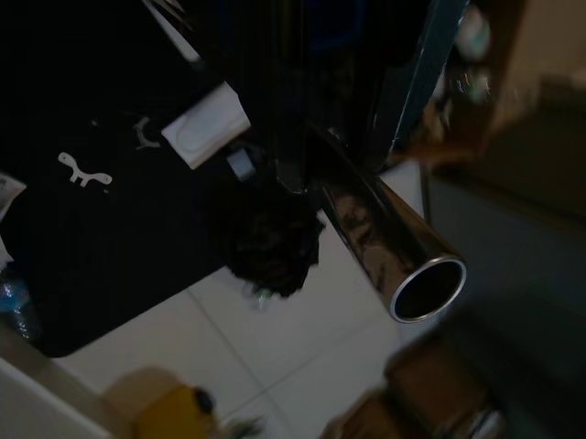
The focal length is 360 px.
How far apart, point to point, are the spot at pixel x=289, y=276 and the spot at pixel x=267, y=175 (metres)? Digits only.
0.224
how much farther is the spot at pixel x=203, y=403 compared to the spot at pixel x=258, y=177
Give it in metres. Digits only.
0.187
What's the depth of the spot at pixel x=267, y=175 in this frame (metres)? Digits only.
0.778
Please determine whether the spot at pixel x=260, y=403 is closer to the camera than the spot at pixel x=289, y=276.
No
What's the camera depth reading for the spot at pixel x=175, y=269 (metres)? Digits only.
0.789
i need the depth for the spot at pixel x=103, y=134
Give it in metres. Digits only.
0.613
